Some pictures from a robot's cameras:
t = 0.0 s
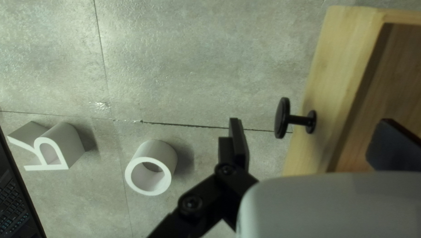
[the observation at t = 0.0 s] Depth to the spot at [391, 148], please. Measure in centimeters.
It's 13 cm away.
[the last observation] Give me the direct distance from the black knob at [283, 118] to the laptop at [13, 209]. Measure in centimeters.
It comes to 84 cm.
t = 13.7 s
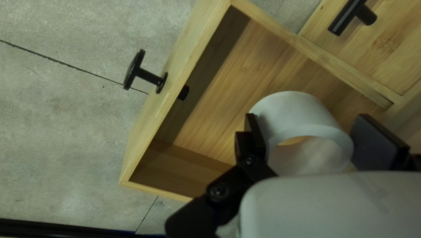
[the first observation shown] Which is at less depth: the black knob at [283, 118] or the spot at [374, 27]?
That's the spot at [374, 27].
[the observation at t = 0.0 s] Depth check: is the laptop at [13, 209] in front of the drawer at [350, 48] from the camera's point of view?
Nope
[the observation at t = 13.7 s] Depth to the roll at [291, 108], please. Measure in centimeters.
About 15 cm.
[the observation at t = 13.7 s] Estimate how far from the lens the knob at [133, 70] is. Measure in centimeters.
15 cm, roughly.
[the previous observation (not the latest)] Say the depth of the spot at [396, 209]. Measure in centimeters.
7 cm.
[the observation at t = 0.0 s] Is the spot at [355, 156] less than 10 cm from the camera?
Nope
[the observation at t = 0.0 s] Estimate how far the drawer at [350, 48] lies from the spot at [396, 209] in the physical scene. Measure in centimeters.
Straight line: 9 cm.
